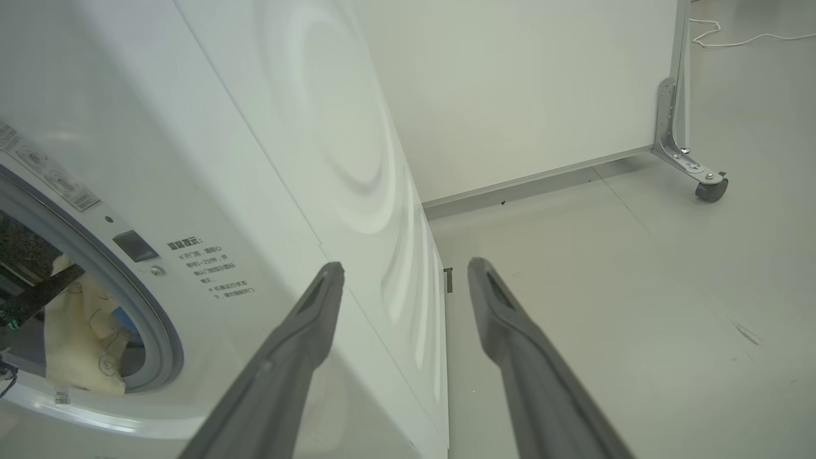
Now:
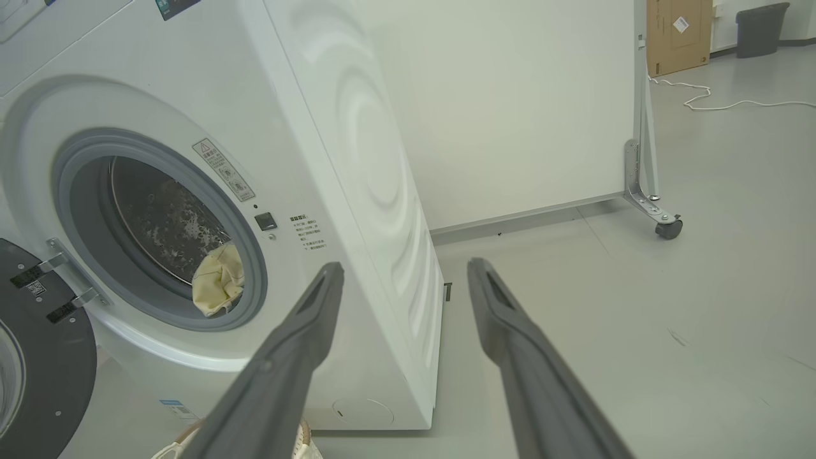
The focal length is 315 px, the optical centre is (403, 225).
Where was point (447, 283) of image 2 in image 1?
[447, 268]
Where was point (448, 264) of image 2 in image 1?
[444, 244]
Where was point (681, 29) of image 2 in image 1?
out of view
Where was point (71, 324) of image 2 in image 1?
out of view
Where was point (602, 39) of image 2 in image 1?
out of view
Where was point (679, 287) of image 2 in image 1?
[735, 263]
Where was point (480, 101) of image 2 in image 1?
[482, 32]
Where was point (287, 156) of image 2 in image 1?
[116, 111]
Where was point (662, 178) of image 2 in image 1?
[687, 126]
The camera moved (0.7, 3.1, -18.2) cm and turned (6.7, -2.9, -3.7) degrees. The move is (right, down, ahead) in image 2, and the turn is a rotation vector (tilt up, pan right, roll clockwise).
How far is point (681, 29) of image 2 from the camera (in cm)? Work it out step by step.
Match in image 1: out of view, so can't triangulate
Depth ≈ 201.6 cm
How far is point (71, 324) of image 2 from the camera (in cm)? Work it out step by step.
Match in image 1: out of view, so can't triangulate
Depth ≈ 47.5 cm
